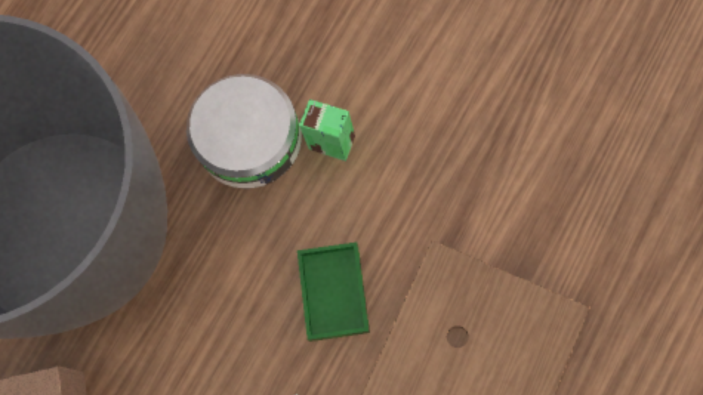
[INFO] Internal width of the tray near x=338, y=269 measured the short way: 0.041 m
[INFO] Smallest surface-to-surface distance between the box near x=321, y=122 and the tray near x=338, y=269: 0.070 m
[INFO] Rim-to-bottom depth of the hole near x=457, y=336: 0.008 m
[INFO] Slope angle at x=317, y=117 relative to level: 0 deg
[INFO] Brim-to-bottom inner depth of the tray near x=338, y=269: 0.008 m
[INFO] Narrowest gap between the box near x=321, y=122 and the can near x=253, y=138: 0.007 m
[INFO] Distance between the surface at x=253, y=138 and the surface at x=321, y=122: 0.057 m
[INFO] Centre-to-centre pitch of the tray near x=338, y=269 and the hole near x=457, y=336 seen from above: 0.102 m
